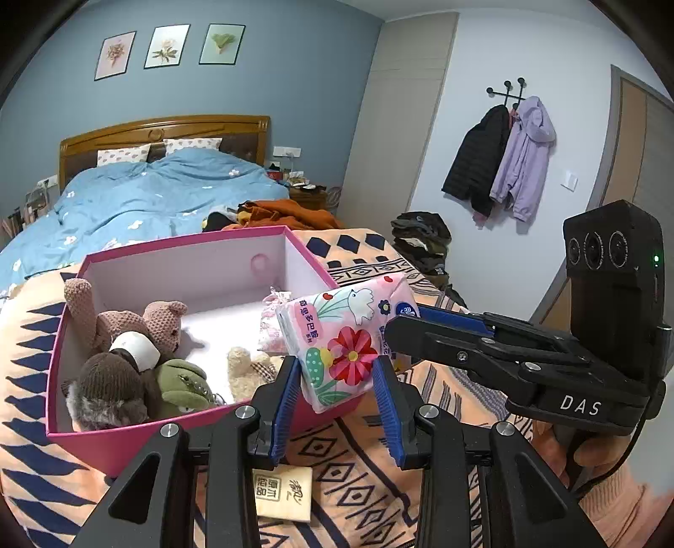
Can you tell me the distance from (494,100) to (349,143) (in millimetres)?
1446

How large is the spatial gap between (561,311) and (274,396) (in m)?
1.521

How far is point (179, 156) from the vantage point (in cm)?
121.3

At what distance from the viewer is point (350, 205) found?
236.9cm

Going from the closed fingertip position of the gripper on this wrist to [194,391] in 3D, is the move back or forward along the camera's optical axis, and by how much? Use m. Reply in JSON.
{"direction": "forward", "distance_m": 0.060}

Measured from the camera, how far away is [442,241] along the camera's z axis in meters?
1.540

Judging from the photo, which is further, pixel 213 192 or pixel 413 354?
pixel 213 192

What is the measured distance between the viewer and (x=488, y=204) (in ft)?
3.936

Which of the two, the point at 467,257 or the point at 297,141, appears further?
the point at 297,141

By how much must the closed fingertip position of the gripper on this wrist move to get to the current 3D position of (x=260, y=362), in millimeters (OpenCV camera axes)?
(-79, 30, 116)

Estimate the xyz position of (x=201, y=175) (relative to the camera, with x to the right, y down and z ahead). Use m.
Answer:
(-0.810, -0.715, 1.251)

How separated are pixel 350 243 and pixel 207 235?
360 millimetres

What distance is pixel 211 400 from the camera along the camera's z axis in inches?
8.15

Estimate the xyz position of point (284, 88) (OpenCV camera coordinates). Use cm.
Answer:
(-43.5, -166.9, 154.3)

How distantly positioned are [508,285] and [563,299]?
35.6 cm

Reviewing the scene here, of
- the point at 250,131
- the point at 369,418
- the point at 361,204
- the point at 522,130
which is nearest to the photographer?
the point at 369,418

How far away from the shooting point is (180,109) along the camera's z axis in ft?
4.146

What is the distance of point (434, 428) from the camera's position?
0.227 ft

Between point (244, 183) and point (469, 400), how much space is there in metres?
1.433

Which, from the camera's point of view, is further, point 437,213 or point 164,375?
point 437,213

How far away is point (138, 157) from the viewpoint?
1.163m

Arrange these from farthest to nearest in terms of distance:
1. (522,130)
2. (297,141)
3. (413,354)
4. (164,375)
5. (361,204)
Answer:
(361,204)
(297,141)
(522,130)
(164,375)
(413,354)

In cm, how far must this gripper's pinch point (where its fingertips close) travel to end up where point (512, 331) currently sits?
10.9

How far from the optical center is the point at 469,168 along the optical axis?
1.204 meters

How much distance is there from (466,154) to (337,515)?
65.62 inches

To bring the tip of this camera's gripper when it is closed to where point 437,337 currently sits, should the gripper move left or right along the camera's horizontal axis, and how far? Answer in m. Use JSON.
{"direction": "right", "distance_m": 0.043}

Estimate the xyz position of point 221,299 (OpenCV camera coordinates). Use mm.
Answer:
(-173, 2, 357)
